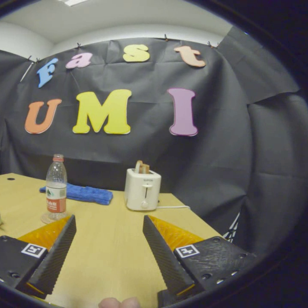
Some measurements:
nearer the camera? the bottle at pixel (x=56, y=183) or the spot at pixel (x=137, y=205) Pretty sure it's the bottle at pixel (x=56, y=183).
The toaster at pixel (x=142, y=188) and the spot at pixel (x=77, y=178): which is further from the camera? The spot at pixel (x=77, y=178), it's more distant.
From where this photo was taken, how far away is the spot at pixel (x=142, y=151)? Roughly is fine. Estimated at 716 millimeters.
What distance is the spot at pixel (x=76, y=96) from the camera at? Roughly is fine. That's 707 millimeters.
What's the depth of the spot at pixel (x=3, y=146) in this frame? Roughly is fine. It's roughly 609 millimeters from the lens.
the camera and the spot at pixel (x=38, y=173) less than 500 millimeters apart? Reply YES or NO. NO.
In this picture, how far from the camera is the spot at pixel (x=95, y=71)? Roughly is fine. 727 millimeters from the camera.
